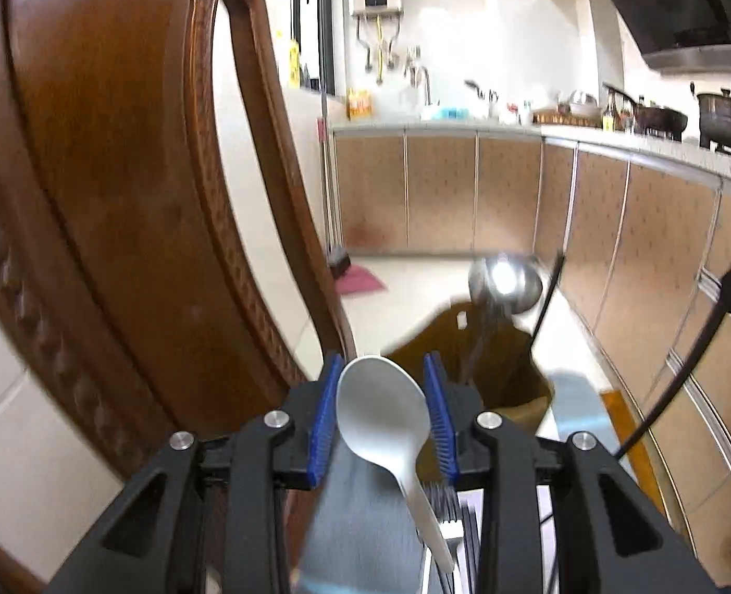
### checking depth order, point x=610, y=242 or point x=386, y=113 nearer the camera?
point x=610, y=242

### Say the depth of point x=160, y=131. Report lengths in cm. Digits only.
14.0

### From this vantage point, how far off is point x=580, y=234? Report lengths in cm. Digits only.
109.9

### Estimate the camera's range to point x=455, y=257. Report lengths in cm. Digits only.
179.4

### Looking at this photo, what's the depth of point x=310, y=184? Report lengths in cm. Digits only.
124.9

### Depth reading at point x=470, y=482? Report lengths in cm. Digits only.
6.4

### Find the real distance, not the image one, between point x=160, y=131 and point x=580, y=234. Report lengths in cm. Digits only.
140.0

